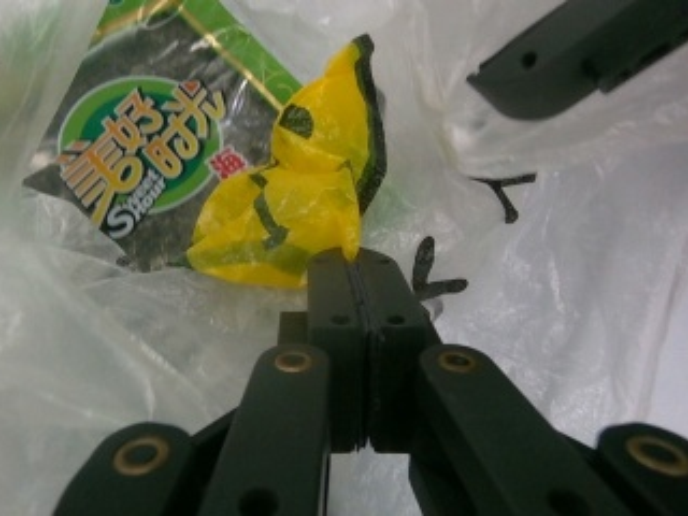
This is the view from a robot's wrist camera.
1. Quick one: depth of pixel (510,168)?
about 188 mm
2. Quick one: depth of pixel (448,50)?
about 197 mm
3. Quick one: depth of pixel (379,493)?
about 144 mm
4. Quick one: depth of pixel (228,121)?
about 149 mm
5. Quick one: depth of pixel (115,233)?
about 131 mm
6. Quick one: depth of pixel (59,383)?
about 123 mm
